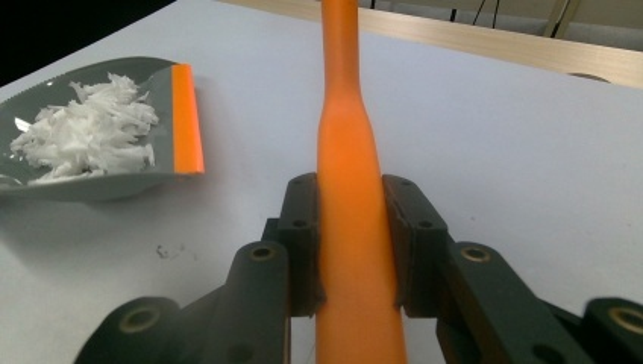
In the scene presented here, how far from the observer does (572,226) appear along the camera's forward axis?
0.612 feet

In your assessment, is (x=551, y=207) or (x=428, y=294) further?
(x=551, y=207)

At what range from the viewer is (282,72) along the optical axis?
33.3 cm

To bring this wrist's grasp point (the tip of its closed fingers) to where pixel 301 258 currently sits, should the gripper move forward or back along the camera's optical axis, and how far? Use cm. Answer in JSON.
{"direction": "back", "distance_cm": 3.4}

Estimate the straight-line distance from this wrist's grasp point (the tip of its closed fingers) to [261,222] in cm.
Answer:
11.2

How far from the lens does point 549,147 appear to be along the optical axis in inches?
8.93

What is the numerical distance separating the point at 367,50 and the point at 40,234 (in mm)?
319

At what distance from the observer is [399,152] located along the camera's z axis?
24.0 cm

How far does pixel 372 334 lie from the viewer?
2.93 inches

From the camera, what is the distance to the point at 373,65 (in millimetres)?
321

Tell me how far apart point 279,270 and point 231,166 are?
0.650 feet

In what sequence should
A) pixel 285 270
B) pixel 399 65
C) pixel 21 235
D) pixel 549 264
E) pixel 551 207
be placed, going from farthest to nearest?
pixel 399 65 > pixel 21 235 > pixel 551 207 > pixel 549 264 > pixel 285 270

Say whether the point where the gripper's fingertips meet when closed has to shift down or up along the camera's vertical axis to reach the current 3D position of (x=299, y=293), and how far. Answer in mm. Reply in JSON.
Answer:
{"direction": "down", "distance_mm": 21}

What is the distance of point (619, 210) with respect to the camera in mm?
190

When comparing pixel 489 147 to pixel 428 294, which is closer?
pixel 428 294

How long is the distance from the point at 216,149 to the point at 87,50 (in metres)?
0.316

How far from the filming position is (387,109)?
273 mm

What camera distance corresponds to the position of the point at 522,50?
1.145ft

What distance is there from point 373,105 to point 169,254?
19.3 cm

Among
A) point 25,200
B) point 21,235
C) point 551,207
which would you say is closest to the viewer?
point 551,207

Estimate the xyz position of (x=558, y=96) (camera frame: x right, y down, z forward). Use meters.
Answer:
(0.190, -0.068, 0.261)

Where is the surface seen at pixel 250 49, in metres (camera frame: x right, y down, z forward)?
(-0.080, -0.150, 0.374)

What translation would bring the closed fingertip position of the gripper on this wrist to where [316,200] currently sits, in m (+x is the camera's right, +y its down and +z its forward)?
(-0.010, -0.001, -0.017)

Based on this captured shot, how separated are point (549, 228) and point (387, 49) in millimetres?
229

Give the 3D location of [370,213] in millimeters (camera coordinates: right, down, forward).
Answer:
(14, 9, 94)

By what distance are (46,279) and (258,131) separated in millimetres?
173

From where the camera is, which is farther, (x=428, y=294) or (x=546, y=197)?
(x=546, y=197)
